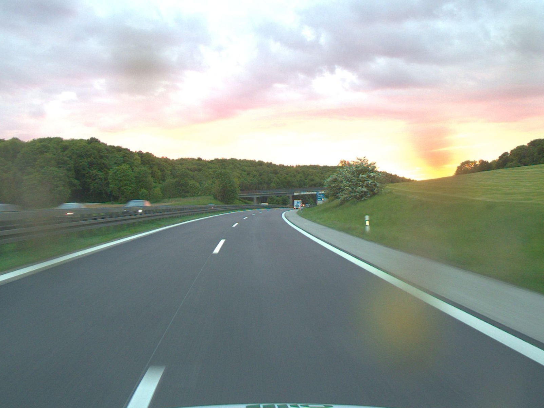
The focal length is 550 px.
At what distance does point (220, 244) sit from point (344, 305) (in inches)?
461

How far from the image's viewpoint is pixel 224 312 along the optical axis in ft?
24.9

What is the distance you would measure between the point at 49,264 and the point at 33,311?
5596 millimetres

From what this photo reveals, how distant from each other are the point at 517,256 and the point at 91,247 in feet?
39.7

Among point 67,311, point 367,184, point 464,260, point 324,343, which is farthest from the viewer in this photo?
point 367,184

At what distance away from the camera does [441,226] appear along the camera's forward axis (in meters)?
23.2

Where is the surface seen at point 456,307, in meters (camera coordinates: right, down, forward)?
(2.72, 1.45, 8.15)

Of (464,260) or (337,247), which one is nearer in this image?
(464,260)

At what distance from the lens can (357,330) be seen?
21.7 ft

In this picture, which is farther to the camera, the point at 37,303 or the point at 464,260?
the point at 464,260

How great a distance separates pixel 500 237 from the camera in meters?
16.0

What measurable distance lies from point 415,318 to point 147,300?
4.01 m

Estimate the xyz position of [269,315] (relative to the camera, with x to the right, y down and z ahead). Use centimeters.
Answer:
(-3, 144, 749)

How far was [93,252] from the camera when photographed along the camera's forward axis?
15668mm

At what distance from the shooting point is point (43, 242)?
1666cm

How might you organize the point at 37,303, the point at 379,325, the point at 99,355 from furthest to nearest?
1. the point at 37,303
2. the point at 379,325
3. the point at 99,355

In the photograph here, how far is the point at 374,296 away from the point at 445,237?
9.73 meters

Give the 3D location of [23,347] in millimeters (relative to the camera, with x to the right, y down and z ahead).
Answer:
(-2579, 1420, 5647)

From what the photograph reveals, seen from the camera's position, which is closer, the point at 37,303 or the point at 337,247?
the point at 37,303

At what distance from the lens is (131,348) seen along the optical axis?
570 centimetres

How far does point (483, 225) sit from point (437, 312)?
12.5 metres

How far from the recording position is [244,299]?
344 inches

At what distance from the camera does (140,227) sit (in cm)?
2814
